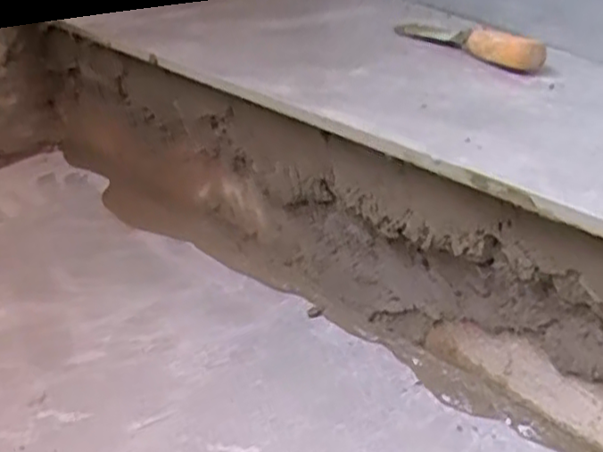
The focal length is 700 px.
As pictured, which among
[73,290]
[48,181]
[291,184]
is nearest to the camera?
[291,184]

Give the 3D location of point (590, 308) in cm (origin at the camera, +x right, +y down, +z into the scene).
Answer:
(14.0, 4.0, 33.7)

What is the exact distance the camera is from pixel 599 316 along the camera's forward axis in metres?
0.34

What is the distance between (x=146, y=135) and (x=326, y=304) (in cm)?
29.1

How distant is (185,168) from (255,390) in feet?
0.85

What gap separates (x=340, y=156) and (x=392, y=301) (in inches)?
4.04

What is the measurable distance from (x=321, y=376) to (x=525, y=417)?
126 millimetres

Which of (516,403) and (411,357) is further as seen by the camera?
(411,357)

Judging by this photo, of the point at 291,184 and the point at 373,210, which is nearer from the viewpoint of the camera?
the point at 373,210

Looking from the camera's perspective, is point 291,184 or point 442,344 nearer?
point 442,344

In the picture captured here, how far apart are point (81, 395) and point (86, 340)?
0.06 metres

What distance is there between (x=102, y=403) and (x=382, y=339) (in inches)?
7.38

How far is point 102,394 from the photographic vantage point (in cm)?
45.1

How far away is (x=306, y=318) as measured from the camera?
50.8 cm

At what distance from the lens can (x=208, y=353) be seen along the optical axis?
48.0 centimetres

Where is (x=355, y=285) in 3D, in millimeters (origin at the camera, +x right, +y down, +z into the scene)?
(38, 42, 493)

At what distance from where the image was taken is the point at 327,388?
44.1 cm

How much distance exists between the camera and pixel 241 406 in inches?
17.00

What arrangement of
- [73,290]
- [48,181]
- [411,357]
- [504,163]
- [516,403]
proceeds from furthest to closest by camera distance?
1. [48,181]
2. [73,290]
3. [411,357]
4. [516,403]
5. [504,163]

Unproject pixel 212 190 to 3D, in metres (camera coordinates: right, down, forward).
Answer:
(-0.076, -0.031, 0.604)

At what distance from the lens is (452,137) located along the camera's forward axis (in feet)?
1.23

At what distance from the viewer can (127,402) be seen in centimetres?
44.2

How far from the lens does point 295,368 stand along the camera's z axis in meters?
0.46
